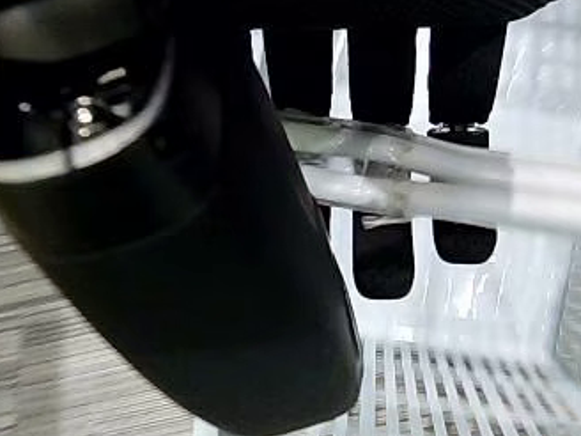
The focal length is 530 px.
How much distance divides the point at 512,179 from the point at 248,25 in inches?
2.80

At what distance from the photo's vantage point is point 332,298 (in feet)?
0.258

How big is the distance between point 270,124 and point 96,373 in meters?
0.742

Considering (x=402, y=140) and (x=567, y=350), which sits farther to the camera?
(x=567, y=350)

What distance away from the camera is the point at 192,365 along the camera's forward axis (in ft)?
0.243

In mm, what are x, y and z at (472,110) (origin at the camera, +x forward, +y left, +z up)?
(119, -42, 25)

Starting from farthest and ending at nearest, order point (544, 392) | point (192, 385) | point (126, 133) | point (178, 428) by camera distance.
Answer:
point (178, 428), point (544, 392), point (192, 385), point (126, 133)

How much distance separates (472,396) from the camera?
14.66 inches

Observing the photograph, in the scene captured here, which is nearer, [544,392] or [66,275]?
[66,275]

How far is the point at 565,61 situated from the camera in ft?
1.349

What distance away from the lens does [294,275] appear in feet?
0.229

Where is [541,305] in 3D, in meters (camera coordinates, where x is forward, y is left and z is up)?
(0.420, -0.203, -0.071)

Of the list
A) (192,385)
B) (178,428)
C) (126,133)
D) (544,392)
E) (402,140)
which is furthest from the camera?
(178,428)

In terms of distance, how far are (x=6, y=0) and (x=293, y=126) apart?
0.223 ft

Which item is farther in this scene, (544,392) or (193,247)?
(544,392)

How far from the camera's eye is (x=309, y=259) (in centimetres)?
7.2

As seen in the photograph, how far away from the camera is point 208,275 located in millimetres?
63

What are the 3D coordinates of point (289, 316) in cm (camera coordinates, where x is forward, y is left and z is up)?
(7.2, 0.0, -1.3)

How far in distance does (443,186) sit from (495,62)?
1.14 inches

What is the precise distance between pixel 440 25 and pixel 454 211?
1.85 inches

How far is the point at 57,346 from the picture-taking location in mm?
761

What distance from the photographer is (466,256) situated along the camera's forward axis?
0.144 meters

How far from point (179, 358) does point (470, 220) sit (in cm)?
7.2
